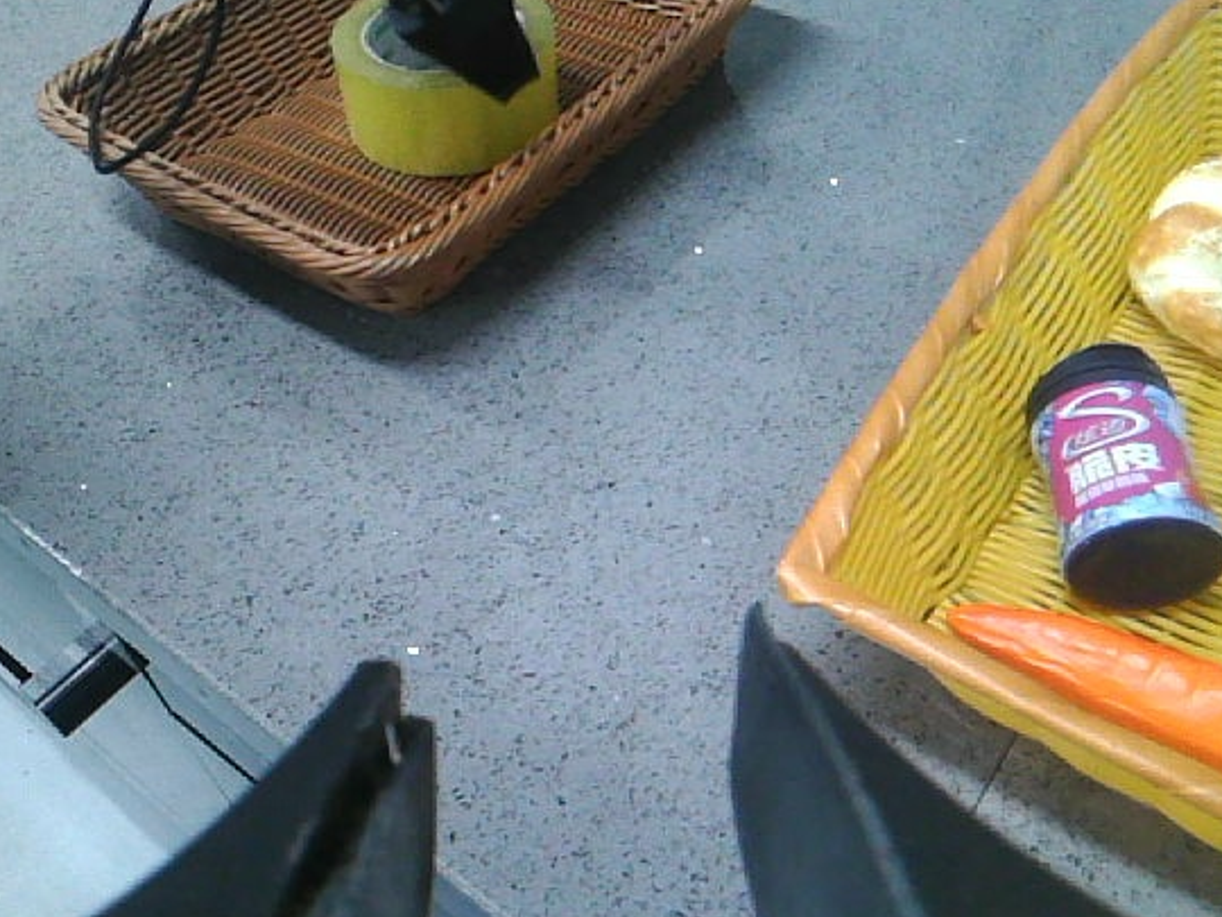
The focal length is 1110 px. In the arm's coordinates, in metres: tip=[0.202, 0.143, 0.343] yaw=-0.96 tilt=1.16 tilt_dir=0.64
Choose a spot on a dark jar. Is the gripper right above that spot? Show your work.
Dark jar: at (1141, 540)
Going straight down, the gripper lands: below the picture
Gap right in the picture ≈ 0.162 m
Gap up in the picture ≈ 0.160 m
Picture right, in the arm's axes = (cos(yaw), sin(yaw)) = (cos(-0.96), sin(-0.96)) = (0.574, -0.819)
Picture up, in the arm's axes = (-sin(yaw), cos(yaw)) = (0.819, 0.574)
Move = gap right × picture right + gap up × picture up = 0.162 × (0.574, -0.819) + 0.160 × (0.819, 0.574) = (0.224, -0.041) m
Target = tip + move = (0.202, 0.143) + (0.224, -0.041) = (0.426, 0.102) m
Length of the move = √(0.224² + (-0.041)²) = 0.228 m
Lined up (within 0.02 m)? 0.228 ≥ 0.02, so no
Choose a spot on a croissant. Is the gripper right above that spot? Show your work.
Croissant: at (1207, 263)
Going straight down, the gripper lands: below the picture
Gap right in the picture ≈ 0.231 m
Gap up in the picture ≈ 0.285 m
Picture right, in the arm's axes = (cos(yaw), sin(yaw)) = (cos(-0.96), sin(-0.96)) = (0.574, -0.819)
Picture up, in the arm's axes = (-sin(yaw), cos(yaw)) = (0.819, 0.574)
Move = gap right × picture right + gap up × picture up = 0.231 × (0.574, -0.819) + 0.285 × (0.819, 0.574) = (0.366, -0.026) m
Target = tip + move = (0.202, 0.143) + (0.366, -0.026) = (0.568, 0.117) m
Length of the move = √(0.366² + (-0.026)²) = 0.367 m
Lined up (within 0.02 m)? 0.367 ≥ 0.02, so no
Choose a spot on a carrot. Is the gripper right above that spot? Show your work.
Carrot: at (1218, 714)
Going straight down, the gripper lands: below the picture
Gap right in the picture ≈ 0.167 m
Gap up in the picture ≈ 0.106 m
Picture right, in the arm's axes = (cos(yaw), sin(yaw)) = (cos(-0.96), sin(-0.96)) = (0.574, -0.819)
Picture up, in the arm's axes = (-sin(yaw), cos(yaw)) = (0.819, 0.574)
Move = gap right × picture right + gap up × picture up = 0.167 × (0.574, -0.819) + 0.106 × (0.819, 0.574) = (0.183, -0.076) m
Target = tip + move = (0.202, 0.143) + (0.183, -0.076) = (0.385, 0.067) m
Length of the move = √(0.183² + (-0.076)²) = 0.198 m
Lined up (within 0.02 m)? 0.198 ≥ 0.02, so no
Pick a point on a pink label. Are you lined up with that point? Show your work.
Pink label: at (1112, 433)
Going straight down, the gripper lands: below the picture
Gap right in the picture ≈ 0.165 m
Gap up in the picture ≈ 0.197 m
Picture right, in the arm's axes = (cos(yaw), sin(yaw)) = (cos(-0.96), sin(-0.96)) = (0.574, -0.819)
Picture up, in the arm's axes = (-sin(yaw), cos(yaw)) = (0.819, 0.574)
Move = gap right × picture right + gap up × picture up = 0.165 × (0.574, -0.819) + 0.197 × (0.819, 0.574) = (0.256, -0.022) m
Target = tip + move = (0.202, 0.143) + (0.256, -0.022) = (0.458, 0.121) m
Length of the move = √(0.256² + (-0.022)²) = 0.257 m
Lined up (within 0.02 m)? 0.257 ≥ 0.02, so no
